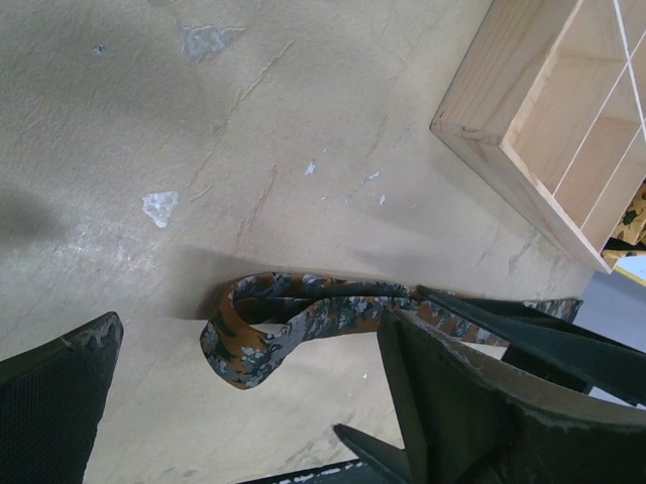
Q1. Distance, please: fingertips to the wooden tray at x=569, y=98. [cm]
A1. 32 centimetres

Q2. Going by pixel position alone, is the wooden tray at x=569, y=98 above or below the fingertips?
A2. above

